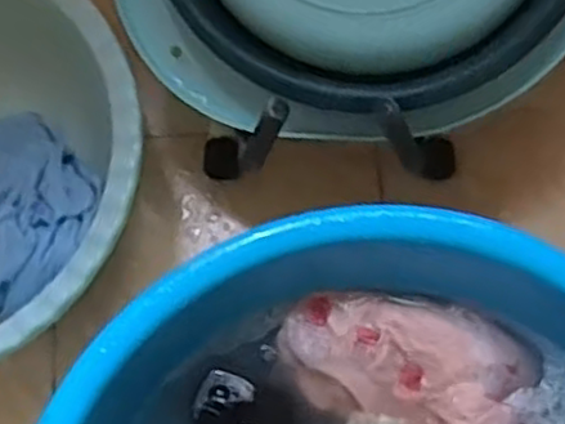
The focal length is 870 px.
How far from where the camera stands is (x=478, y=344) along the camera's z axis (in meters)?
0.65

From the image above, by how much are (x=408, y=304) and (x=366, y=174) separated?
17.7cm

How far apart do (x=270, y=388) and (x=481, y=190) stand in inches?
10.72

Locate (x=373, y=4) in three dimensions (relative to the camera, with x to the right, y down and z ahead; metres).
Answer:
(0.067, -0.148, 0.632)

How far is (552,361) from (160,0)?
0.41 metres

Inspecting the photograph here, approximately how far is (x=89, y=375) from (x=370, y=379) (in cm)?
21.0

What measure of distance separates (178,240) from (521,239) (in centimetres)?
33.3

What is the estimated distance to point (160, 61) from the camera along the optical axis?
27.16 inches

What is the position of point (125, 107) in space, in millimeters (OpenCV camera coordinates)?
(-121, -80, 696)

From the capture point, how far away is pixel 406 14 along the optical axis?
62.8 centimetres

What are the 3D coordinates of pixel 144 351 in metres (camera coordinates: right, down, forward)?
(-0.100, 0.103, 0.645)

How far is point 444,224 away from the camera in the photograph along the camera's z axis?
605 millimetres

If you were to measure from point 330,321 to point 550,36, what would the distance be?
0.27 m

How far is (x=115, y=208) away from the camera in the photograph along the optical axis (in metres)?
0.67

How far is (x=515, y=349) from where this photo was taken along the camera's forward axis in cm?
65.9

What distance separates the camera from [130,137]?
680mm

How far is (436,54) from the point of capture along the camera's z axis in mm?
635

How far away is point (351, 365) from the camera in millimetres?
660
